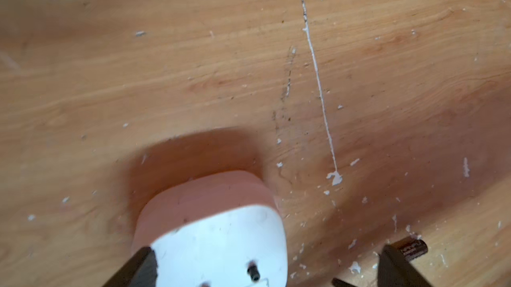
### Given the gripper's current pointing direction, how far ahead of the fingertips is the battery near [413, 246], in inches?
5.0 in

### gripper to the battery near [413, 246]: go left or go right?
right

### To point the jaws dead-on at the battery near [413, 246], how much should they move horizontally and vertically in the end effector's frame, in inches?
6.1 in right, then 6.3 in down

